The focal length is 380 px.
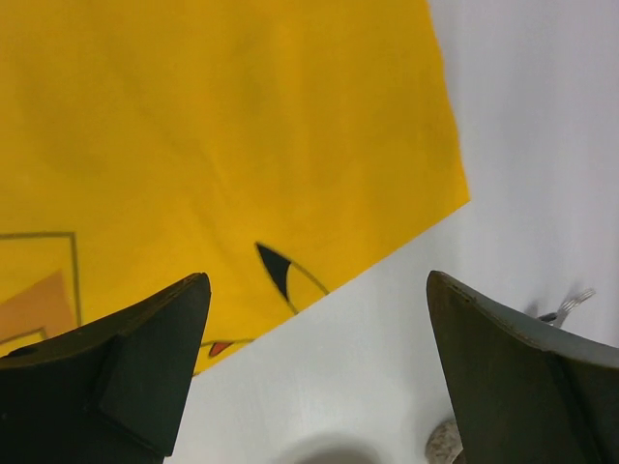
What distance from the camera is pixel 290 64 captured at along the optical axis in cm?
27.5

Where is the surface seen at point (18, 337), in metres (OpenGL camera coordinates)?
(-0.193, -0.069, -0.244)

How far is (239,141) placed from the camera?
0.273m

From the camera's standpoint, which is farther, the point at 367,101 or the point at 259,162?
the point at 367,101

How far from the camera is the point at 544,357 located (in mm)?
71

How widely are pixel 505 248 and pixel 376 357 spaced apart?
0.194 meters

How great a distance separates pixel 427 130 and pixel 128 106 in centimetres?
24.5

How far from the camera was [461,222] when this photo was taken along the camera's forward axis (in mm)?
390

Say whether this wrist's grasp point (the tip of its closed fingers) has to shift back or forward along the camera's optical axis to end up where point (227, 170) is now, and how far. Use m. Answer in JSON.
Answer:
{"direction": "forward", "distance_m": 0.126}

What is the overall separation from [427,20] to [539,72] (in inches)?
6.05

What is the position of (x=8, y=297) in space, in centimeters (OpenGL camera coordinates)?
(-19.4, -4.1, -23.6)

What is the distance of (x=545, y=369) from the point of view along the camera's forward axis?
70mm

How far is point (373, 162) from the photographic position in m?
0.326

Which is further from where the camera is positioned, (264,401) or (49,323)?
(264,401)

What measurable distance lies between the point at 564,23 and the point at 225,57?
35.3 centimetres

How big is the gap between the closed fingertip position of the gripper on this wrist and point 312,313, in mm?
197

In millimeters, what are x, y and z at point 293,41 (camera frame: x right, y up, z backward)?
(-15, 139, -272)

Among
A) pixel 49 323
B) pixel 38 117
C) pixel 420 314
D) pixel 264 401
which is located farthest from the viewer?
pixel 420 314

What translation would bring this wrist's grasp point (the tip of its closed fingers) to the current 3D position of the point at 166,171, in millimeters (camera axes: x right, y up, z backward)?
(-102, 61, -109)

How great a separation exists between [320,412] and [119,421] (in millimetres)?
323

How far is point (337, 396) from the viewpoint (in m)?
0.377

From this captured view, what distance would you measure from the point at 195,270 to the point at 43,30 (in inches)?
6.78

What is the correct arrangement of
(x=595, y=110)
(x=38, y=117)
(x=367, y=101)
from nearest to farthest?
(x=38, y=117)
(x=367, y=101)
(x=595, y=110)

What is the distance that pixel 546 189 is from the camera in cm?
43.5

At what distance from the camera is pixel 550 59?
38.6 cm

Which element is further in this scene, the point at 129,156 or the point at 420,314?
the point at 420,314

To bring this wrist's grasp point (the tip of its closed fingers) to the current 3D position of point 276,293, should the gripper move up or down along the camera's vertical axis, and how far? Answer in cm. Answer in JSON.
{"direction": "down", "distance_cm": 3.2}
